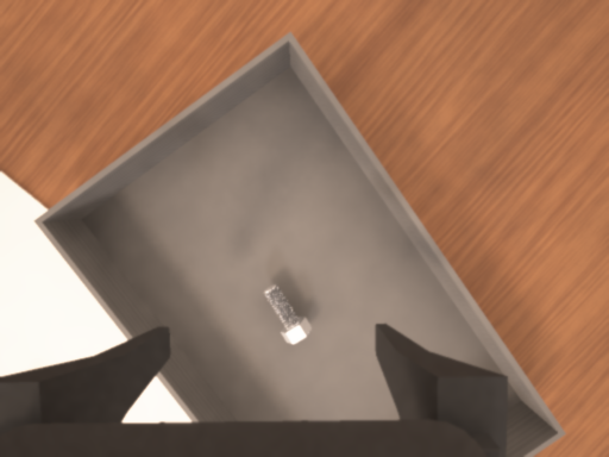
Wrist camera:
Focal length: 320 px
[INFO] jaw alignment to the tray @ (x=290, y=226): right by 0.7 cm / up by 5.3 cm
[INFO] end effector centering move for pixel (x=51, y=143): left by 14.0 cm / up by 10.4 cm
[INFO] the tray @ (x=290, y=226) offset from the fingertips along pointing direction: 4.7 cm
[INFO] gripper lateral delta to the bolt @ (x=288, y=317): right by 0.6 cm
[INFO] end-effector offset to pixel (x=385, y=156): right by 6.6 cm / up by 9.7 cm / forward by 5.2 cm
